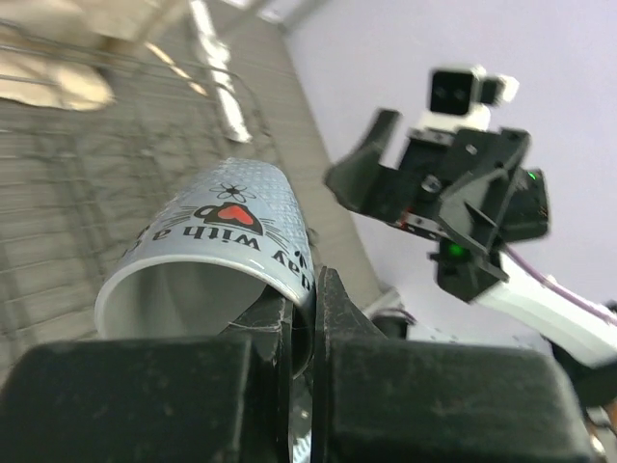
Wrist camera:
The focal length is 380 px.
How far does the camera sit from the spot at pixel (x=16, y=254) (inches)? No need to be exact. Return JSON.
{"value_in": 14}
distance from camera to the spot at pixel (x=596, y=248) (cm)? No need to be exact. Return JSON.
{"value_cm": 68}
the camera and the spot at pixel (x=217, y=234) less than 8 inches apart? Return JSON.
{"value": true}
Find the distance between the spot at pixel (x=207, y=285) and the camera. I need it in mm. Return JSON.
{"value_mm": 164}
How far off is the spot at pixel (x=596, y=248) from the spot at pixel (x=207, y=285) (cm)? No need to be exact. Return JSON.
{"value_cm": 76}
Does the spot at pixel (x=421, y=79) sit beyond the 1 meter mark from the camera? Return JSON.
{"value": false}
